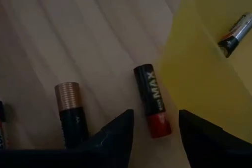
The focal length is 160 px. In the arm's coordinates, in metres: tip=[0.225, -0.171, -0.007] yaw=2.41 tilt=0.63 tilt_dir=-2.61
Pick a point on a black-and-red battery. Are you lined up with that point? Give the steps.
Black-and-red battery: at (152, 100)
Going straight down, the gripper lands at: (156, 116)
Gap right in the picture ≈ -0.005 m
Gap up in the picture ≈ 0.010 m
Picture right, in the arm's axes = (cos(yaw), sin(yaw)) = (cos(2.41), sin(2.41)) = (-0.744, 0.668)
Picture up, in the arm's axes = (-sin(yaw), cos(yaw)) = (-0.668, -0.744)
Move = gap right * picture right + gap up * picture up = -0.005 * (-0.744, 0.668) + 0.010 * (-0.668, -0.744) = (-0.003, -0.011) m
New position = tip + move = (0.225, -0.171) + (-0.003, -0.011) = (0.222, -0.182) m
Distance to move = sqrt((-0.003)^2 + (-0.011)^2) = 0.011 m
Lined up (within 0.02 m)? 0.011 < 0.02, so yes
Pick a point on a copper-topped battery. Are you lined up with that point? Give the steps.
Copper-topped battery: at (71, 110)
Going straight down, the gripper lands at: (156, 116)
Gap right in the picture ≈ -0.054 m
Gap up in the picture ≈ 0.002 m
Picture right, in the arm's axes = (cos(yaw), sin(yaw)) = (cos(2.41), sin(2.41)) = (-0.744, 0.668)
Picture up, in the arm's axes = (-sin(yaw), cos(yaw)) = (-0.668, -0.744)
Move = gap right * picture right + gap up * picture up = -0.054 * (-0.744, 0.668) + 0.002 * (-0.668, -0.744) = (0.039, -0.038) m
New position = tip + move = (0.225, -0.171) + (0.039, -0.038) = (0.264, -0.209) m
Distance to move = sqrt(0.039^2 + (-0.038)^2) = 0.054 m
Lined up (within 0.02 m)? 0.054 >= 0.02, so no
